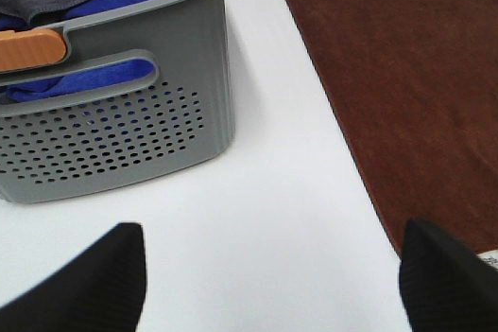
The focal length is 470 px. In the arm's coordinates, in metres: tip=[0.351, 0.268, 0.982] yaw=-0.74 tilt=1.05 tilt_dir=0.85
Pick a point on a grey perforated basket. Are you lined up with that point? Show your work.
Grey perforated basket: pixel (88, 142)
Going straight down, the gripper lands: below the image
Error right in the image: about -0.148 m
Error up in the image: about 0.180 m
Image right, in the arm's axes = (cos(yaw), sin(yaw)) = (cos(-0.74), sin(-0.74)) = (0.738, -0.674)
Image up, in the arm's axes = (-sin(yaw), cos(yaw)) = (0.674, 0.738)
Move = error right * image right + error up * image up = -0.148 * (0.738, -0.674) + 0.180 * (0.674, 0.738) = (0.012, 0.233) m
Goal = tip + move = (0.351, 0.268) + (0.012, 0.233) = (0.363, 0.501) m
Length of the move = sqrt(0.012^2 + 0.233^2) = 0.233 m
Lined up (within 0.02 m)? 0.233 >= 0.02, so no
